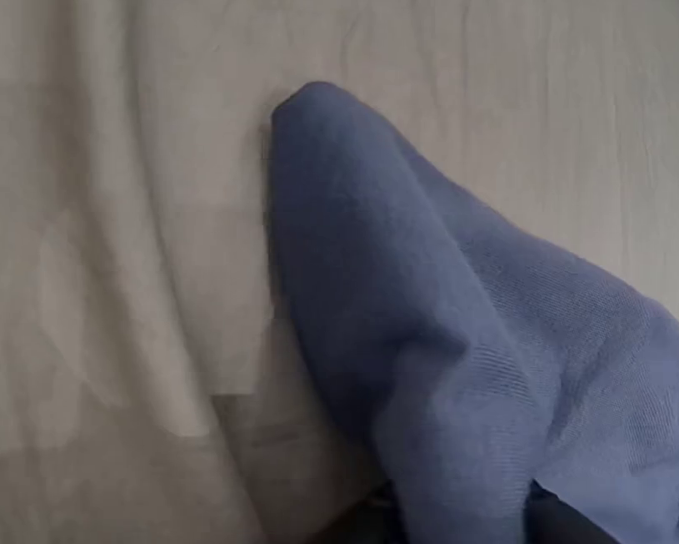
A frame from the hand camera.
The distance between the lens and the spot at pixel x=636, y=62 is 0.281 meters.
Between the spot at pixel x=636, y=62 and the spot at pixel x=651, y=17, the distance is 0.135 meters.
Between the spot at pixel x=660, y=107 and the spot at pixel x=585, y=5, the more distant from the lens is the spot at pixel x=660, y=107.
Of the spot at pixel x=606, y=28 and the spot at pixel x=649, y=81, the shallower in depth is the spot at pixel x=606, y=28.
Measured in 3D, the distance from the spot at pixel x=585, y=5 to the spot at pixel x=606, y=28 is 0.036 meters.
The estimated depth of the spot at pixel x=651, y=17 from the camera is 0.344 meters.
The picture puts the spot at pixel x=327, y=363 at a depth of 0.098 meters.
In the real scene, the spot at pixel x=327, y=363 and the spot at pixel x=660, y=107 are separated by 0.372 meters, point to point.
